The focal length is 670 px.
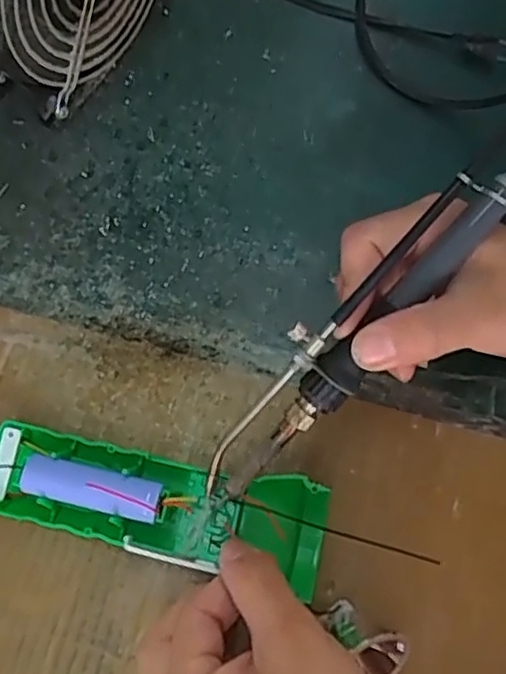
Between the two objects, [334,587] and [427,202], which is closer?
[427,202]

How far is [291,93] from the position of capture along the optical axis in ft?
1.28

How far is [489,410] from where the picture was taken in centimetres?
34.7

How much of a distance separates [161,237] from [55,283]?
63 mm

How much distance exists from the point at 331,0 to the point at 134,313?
22.6 cm

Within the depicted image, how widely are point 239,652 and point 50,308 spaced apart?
7.71 inches

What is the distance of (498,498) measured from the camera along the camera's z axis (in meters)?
0.33

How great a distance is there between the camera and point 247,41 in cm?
39.2

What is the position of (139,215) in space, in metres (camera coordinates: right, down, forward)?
(-0.065, -0.069, 0.374)

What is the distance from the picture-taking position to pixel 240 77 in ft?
1.28

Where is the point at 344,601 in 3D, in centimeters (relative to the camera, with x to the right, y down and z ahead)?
(4.0, 11.4, 31.0)

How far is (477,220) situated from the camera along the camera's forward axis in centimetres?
27.5

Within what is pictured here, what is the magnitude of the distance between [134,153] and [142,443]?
0.17 meters

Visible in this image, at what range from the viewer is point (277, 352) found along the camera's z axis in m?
0.36

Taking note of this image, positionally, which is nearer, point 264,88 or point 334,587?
point 334,587

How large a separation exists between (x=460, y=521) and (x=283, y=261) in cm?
15.5

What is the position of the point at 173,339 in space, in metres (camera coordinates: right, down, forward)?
(-0.042, 0.001, 0.357)

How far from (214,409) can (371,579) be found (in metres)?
0.10

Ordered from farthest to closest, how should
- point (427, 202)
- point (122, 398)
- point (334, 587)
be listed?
1. point (122, 398)
2. point (334, 587)
3. point (427, 202)

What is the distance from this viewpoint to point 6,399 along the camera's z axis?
13.62 inches

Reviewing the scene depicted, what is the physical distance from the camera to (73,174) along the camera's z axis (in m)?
0.38

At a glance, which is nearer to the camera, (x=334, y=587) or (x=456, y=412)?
(x=334, y=587)

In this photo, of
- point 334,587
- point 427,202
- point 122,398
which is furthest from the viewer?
point 122,398
